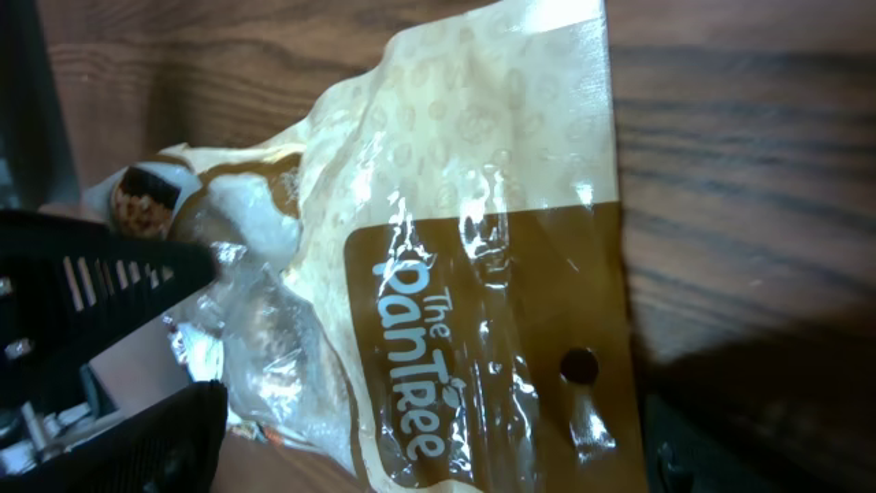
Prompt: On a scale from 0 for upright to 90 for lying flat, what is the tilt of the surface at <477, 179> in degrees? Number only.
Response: 70

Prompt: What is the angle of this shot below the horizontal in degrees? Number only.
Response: 47

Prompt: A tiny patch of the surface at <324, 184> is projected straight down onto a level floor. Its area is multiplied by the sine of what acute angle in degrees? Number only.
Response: 62

